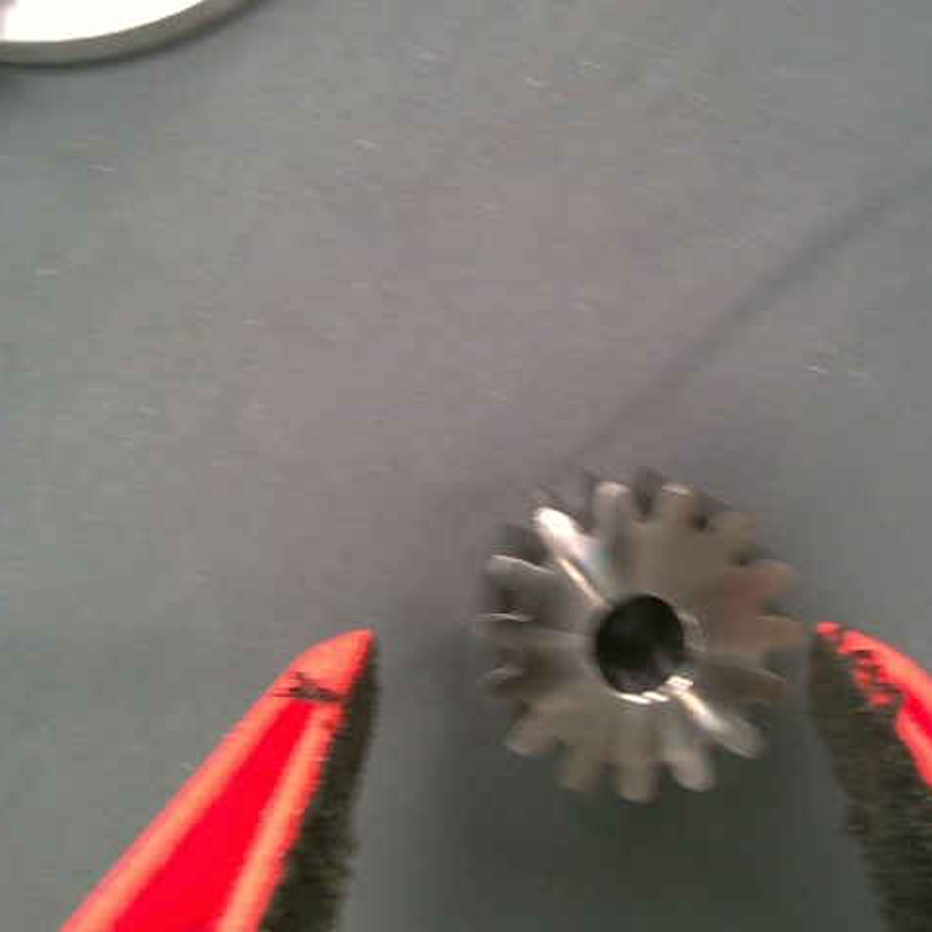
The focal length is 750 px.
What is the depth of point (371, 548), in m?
0.13
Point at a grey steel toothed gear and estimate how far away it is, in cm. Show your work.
Position in the image: (635, 632)
Opposite edges: (609, 764), (672, 484)
Size in pixels = √((672 − 609)² + (764 − 484)²) = 287 px
True size ≈ 3.7 cm
Distance from the camera = focal length × true size ÷ size in pixels = 750 × 3.7 ÷ 287 = 9.7 cm
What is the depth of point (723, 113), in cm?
13.7
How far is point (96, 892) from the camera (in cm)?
12.4
